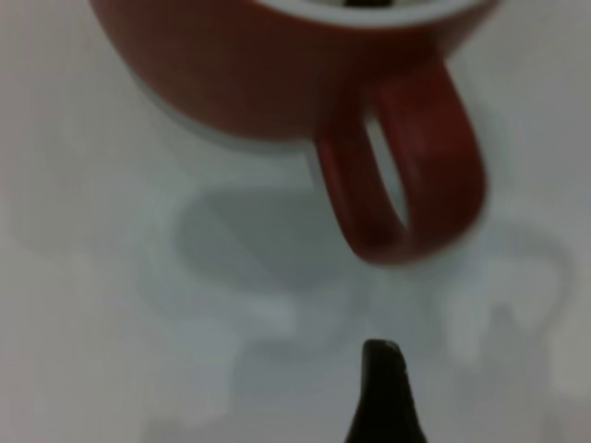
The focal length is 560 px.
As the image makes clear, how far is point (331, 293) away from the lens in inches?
5.39

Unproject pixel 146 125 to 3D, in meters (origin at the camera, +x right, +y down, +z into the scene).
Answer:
(-0.033, -0.023, 0.127)

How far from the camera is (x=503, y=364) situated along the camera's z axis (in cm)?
14.6

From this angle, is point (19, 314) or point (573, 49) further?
point (573, 49)

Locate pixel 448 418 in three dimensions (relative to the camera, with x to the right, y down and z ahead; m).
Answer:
(0.040, 0.049, 0.144)

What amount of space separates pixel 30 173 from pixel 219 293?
0.161 feet

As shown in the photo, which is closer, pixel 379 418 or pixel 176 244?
pixel 379 418

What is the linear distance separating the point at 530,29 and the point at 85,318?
12.9 centimetres

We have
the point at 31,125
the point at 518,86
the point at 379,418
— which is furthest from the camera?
the point at 518,86

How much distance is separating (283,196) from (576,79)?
8.3 cm

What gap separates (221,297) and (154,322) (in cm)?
1.6

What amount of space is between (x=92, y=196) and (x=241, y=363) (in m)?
0.05

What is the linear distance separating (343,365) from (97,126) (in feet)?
0.26

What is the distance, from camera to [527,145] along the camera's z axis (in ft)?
0.48

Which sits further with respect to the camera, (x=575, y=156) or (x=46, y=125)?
(x=575, y=156)

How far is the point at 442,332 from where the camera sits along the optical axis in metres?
0.14

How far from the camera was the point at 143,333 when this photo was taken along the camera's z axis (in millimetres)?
129

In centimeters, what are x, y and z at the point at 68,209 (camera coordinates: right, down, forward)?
(-4.9, -0.4, 12.5)

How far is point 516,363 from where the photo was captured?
147mm

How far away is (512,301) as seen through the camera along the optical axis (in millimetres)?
146

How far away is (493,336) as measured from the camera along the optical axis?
14.5cm

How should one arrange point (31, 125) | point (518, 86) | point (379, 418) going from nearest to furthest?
point (379, 418) → point (31, 125) → point (518, 86)

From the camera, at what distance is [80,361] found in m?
0.13
